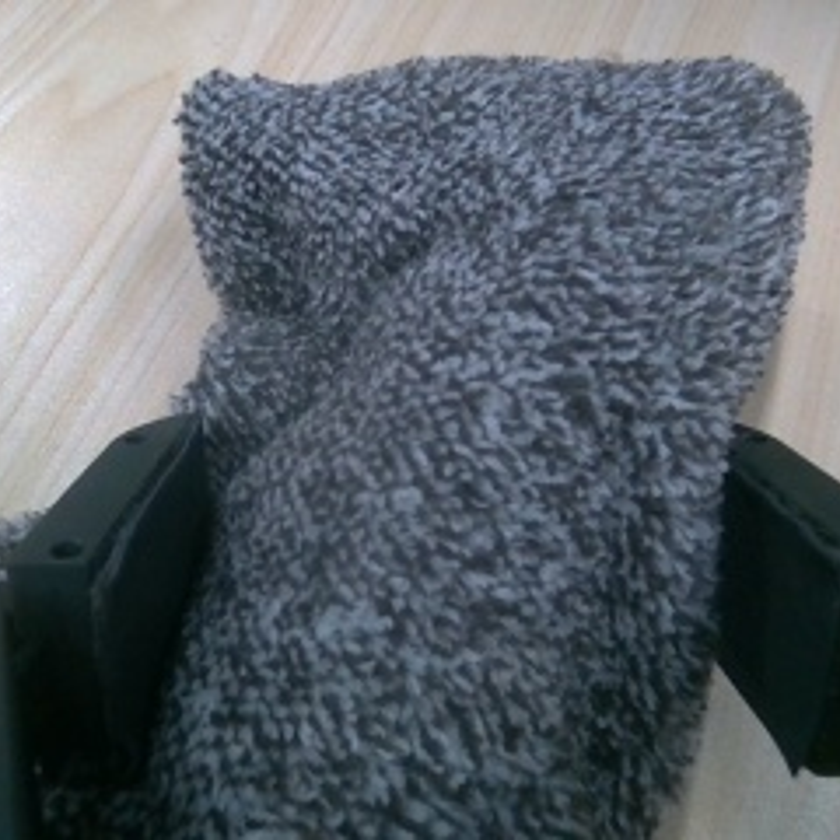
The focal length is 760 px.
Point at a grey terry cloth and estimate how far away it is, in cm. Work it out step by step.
Position in the image: (502, 229)
Endpoints: (178, 403), (714, 506)
Apparent span = sqrt((714 - 178)^2 + (506 - 403)^2) = 546 px
True span: about 6.5 cm
Distance from the camera = focal length * true span / apparent span = 760 * 6.5 / 546 = 9.0 cm
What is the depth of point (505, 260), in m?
0.081
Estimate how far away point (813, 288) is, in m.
0.135
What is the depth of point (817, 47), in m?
0.163
